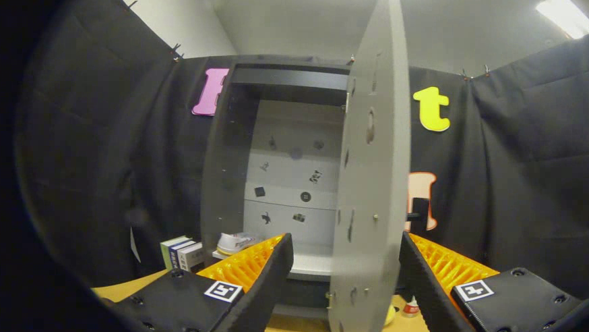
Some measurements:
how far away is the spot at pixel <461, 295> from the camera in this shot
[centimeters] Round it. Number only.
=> 5
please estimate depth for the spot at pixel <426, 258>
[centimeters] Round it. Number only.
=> 9
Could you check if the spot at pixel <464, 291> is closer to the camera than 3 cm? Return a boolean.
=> False
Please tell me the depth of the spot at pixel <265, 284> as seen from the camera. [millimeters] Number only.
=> 93
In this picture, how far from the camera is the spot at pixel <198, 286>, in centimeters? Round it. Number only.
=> 7
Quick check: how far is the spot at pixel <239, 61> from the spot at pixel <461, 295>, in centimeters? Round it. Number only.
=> 41
